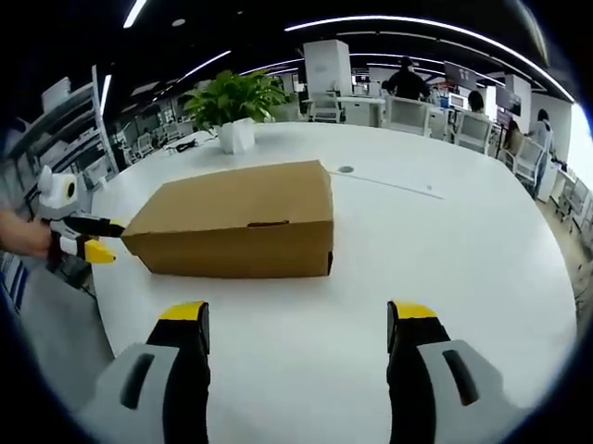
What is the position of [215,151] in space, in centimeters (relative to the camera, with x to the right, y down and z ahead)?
(-37.1, -30.4, 78.9)

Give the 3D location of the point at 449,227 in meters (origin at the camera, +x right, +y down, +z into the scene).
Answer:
(0.271, 0.015, 0.270)

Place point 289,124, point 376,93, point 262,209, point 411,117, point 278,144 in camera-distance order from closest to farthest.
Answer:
point 262,209 → point 278,144 → point 289,124 → point 411,117 → point 376,93

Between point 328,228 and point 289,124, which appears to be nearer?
point 328,228

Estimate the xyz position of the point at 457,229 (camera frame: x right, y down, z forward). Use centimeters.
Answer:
(28.4, 2.0, 26.2)

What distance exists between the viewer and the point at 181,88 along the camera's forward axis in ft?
14.90

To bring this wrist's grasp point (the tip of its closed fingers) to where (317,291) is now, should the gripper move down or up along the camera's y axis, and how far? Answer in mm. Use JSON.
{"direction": "down", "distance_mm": 32}

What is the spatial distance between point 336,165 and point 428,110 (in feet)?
5.59

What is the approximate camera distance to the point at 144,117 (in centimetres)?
406.4

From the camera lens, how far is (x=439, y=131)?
199.1 centimetres

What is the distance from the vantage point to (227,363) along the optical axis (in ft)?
0.50

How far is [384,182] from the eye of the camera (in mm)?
406

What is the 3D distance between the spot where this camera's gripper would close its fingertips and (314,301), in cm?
9.3

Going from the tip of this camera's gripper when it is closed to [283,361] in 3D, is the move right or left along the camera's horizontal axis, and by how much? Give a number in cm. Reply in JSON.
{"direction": "left", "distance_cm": 2.5}

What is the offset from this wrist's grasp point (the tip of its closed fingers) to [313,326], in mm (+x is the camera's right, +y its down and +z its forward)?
(6, 60, 58)

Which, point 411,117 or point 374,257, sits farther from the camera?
point 411,117

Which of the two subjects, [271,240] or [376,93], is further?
[376,93]

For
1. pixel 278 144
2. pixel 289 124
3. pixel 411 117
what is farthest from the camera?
pixel 411 117

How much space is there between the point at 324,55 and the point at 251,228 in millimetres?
5755

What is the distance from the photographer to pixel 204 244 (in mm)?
199

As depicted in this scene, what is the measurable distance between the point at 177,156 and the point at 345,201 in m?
0.95

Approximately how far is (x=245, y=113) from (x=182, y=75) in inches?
256.47

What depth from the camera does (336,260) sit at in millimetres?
254

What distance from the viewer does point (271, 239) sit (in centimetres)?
19.1

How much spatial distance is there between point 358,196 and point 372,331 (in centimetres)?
26.2

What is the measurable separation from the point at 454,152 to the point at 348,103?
8.503ft

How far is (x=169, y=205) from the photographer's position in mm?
241
